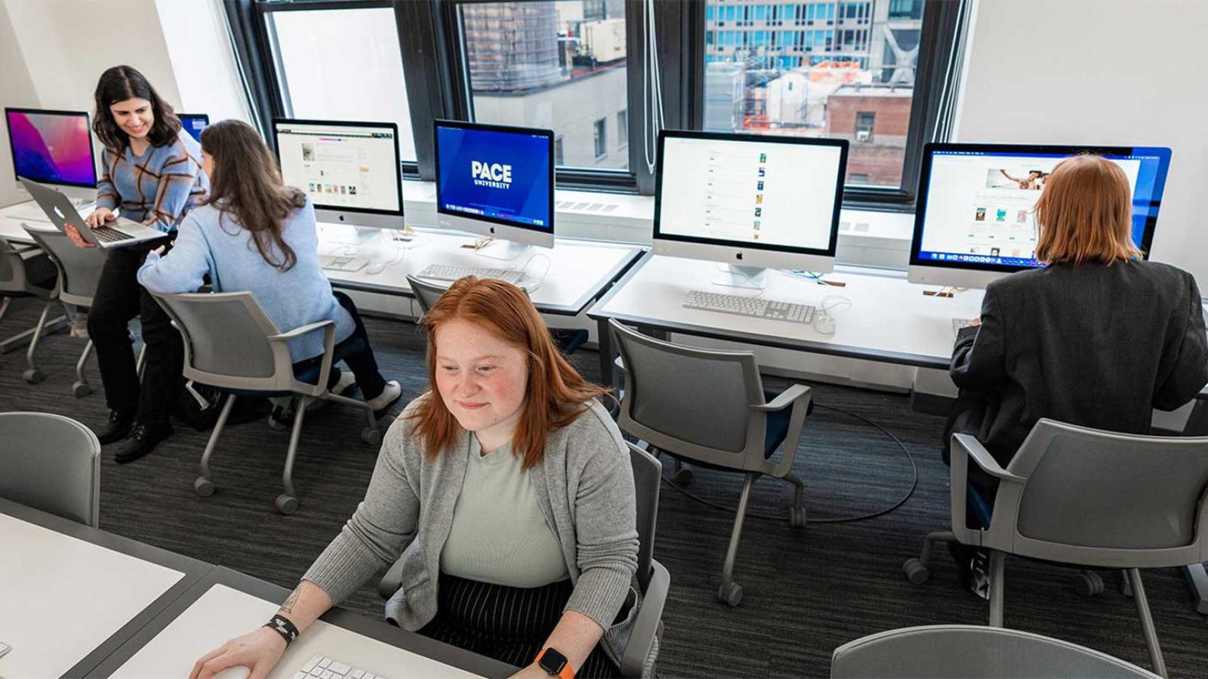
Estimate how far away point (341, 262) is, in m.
3.184
